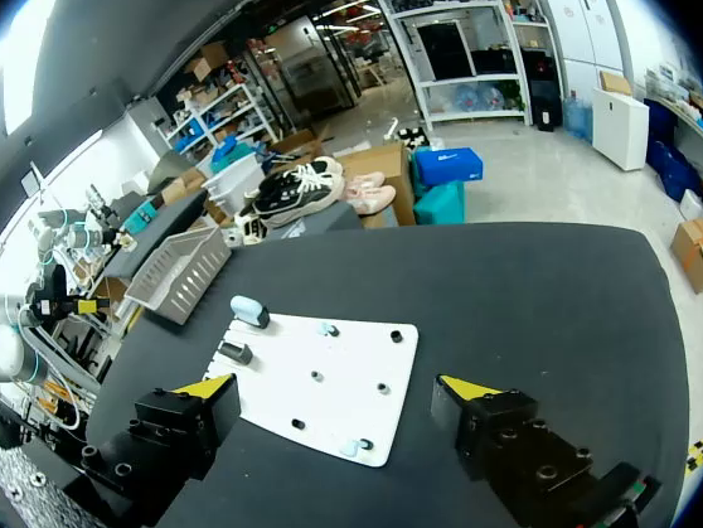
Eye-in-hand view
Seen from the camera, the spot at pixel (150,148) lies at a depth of 3501 millimeters.
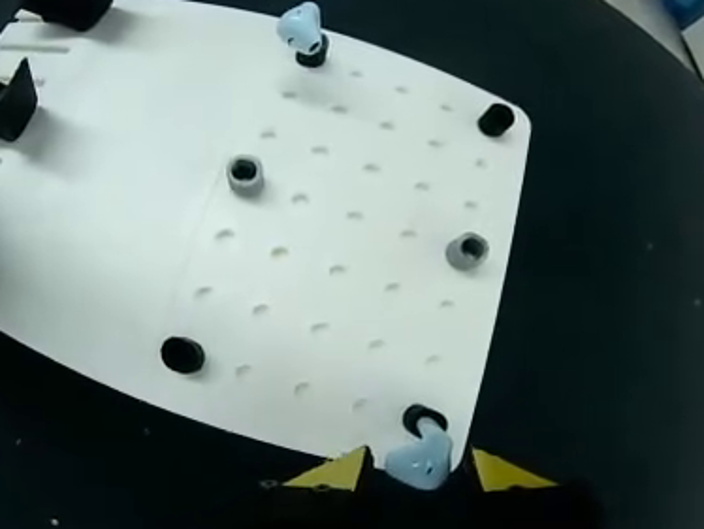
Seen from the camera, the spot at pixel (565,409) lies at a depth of 142 millimeters.
